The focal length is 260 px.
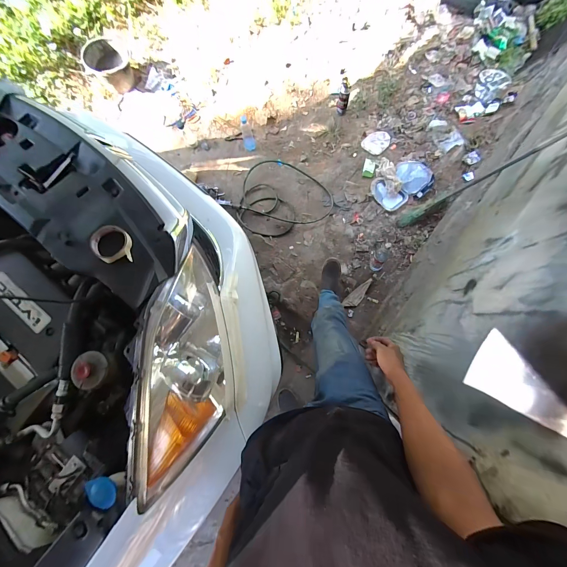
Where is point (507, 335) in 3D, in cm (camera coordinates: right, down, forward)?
(47.6, 11.1, 55.1)

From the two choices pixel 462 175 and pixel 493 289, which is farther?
pixel 462 175

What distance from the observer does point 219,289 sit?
0.79 metres

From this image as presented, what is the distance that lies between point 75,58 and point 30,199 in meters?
1.88

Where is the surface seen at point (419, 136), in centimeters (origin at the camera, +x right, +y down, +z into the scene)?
(86.9, -93.8, 165.2)

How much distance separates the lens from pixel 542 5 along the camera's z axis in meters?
1.69

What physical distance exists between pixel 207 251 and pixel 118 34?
6.867ft

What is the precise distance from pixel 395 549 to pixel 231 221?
0.92 m

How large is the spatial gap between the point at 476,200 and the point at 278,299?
113.9 centimetres

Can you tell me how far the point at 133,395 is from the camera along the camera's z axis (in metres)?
0.57

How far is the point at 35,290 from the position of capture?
0.75 meters

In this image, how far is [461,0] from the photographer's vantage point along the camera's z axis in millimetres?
1831

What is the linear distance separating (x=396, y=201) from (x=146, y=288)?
4.883 feet

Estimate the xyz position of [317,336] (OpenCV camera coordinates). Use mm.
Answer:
(111, 172, 846)

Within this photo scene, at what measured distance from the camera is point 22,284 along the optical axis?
2.439 ft

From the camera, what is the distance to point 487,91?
1.65 metres

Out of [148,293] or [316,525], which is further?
[148,293]

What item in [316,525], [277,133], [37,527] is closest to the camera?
[316,525]

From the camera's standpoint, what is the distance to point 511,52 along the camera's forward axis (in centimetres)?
169.6

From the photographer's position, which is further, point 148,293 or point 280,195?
point 280,195

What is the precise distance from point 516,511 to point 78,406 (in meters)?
0.96

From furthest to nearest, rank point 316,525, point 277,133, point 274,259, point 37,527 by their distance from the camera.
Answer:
point 277,133 > point 274,259 > point 37,527 > point 316,525

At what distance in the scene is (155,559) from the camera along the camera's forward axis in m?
0.62
